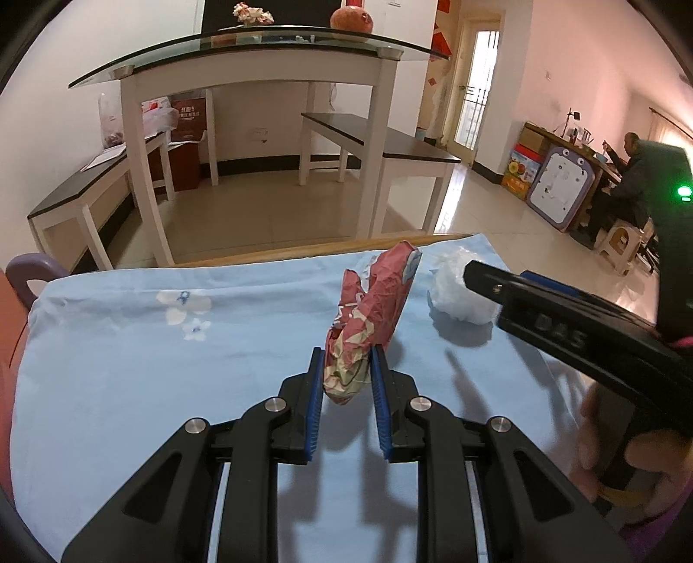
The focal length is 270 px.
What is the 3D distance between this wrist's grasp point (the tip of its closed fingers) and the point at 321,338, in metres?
0.058

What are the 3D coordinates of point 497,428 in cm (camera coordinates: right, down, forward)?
(4.5, 4.3, 6.2)

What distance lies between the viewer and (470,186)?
204.6cm

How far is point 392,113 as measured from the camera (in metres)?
1.599

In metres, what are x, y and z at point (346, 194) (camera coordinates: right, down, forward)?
(-0.010, -0.532, 1.499)

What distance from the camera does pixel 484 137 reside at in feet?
7.155

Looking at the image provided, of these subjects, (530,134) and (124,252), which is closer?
(124,252)

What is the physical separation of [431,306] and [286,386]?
6.23 inches

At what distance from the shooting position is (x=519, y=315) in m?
0.092

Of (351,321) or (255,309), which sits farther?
(255,309)

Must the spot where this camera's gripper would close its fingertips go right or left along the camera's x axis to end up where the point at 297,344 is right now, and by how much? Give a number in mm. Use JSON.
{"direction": "left", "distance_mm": 34}

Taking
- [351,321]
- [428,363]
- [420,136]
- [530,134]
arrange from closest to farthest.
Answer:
[351,321]
[428,363]
[530,134]
[420,136]

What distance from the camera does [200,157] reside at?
1332mm

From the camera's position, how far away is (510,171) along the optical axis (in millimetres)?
2106

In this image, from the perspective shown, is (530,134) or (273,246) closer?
(273,246)

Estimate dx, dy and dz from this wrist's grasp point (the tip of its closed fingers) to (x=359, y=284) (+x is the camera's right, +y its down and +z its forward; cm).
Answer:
(0.6, -3.5, 0.3)

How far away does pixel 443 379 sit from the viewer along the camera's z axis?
171 mm

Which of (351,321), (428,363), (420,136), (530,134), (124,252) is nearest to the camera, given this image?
(351,321)

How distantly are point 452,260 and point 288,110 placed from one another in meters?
1.687

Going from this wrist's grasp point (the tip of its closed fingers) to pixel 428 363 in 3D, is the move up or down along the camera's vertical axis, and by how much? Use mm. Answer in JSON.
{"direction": "down", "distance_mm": 21}

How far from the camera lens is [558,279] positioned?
1.240 meters

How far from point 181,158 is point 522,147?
2.796 meters

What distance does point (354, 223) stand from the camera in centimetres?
128.0

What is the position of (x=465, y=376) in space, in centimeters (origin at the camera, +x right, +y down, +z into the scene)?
(8.6, 6.7, 17.3)

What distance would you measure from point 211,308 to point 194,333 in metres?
0.025

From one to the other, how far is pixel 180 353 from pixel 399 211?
1417 millimetres

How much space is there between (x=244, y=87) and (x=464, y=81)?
8.691 feet
